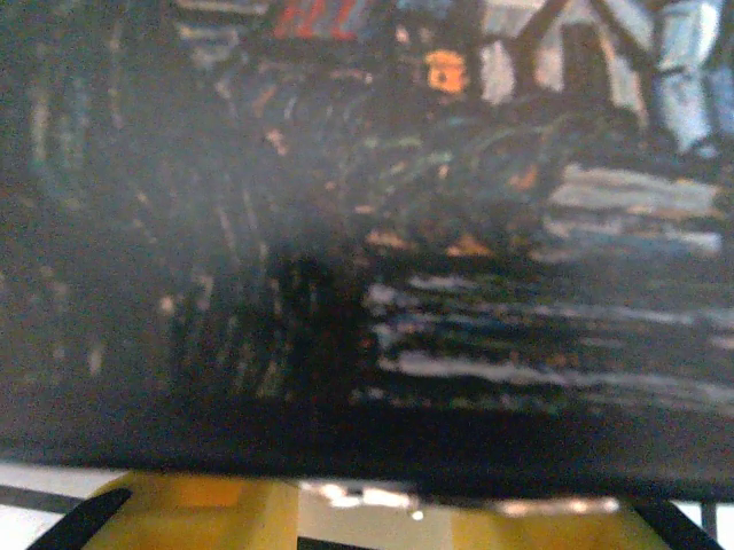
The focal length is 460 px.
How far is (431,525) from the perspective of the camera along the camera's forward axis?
0.10m

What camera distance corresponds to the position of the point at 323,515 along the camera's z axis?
103 mm
